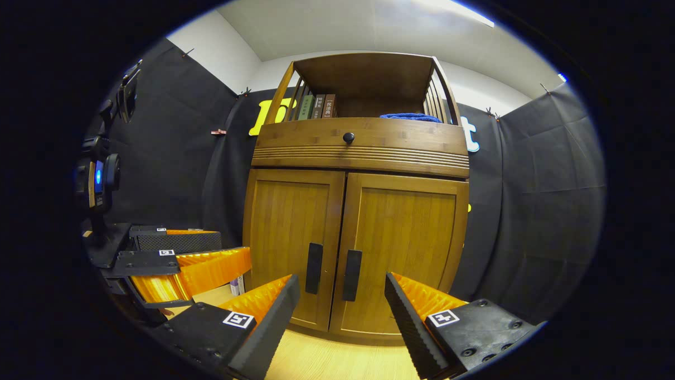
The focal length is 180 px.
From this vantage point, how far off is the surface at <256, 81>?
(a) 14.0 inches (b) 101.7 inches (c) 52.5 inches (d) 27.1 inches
(c)
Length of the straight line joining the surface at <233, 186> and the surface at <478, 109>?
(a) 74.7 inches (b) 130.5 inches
(a)
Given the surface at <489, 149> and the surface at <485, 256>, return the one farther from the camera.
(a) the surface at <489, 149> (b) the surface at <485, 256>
(a)
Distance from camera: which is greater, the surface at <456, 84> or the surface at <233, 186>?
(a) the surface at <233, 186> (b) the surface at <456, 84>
(b)
